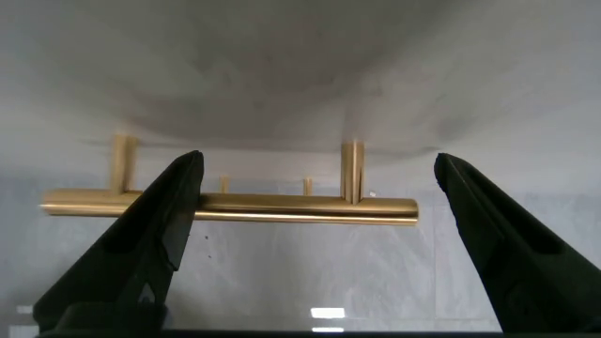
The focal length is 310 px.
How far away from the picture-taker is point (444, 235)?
553mm

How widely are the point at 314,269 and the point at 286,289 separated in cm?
5.7

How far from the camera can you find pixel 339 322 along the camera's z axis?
52.8 centimetres

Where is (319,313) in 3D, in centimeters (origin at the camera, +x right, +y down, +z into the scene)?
(3.5, 25.1, 52.9)

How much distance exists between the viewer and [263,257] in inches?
20.71

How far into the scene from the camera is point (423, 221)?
552mm

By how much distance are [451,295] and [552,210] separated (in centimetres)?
25.3

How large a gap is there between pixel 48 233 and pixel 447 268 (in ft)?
2.241

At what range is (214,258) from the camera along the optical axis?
51.9 cm

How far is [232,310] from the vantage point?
51.7 centimetres

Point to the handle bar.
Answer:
(235, 206)

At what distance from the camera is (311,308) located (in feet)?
1.729

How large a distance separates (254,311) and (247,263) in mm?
82

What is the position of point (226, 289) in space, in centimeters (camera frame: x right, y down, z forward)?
(-12.2, 20.5, 51.6)

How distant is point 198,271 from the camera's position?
51.5 centimetres
